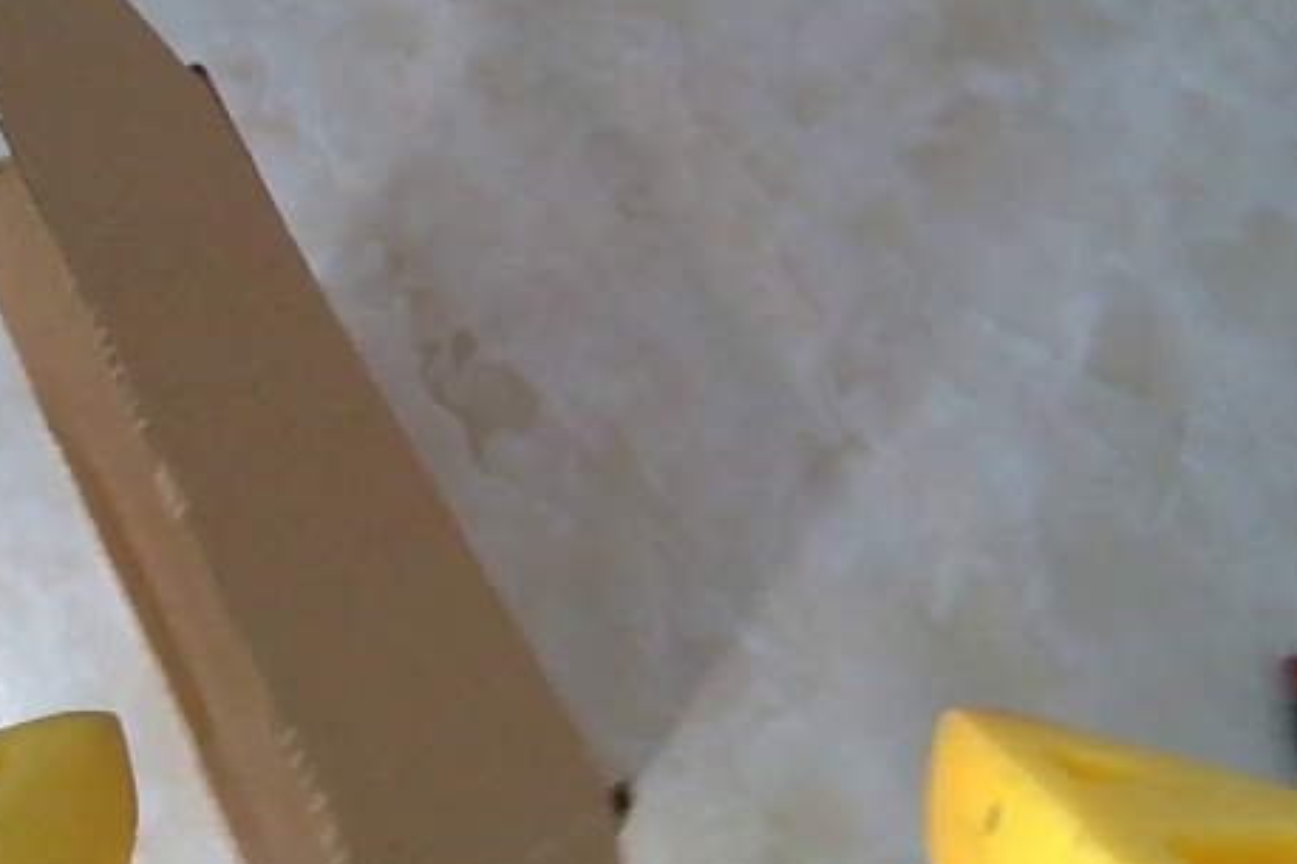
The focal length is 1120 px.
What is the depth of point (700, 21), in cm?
39.1
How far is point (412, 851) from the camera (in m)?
0.132
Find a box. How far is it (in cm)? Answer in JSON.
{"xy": [414, 791], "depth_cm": 13.7}
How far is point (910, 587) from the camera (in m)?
0.312
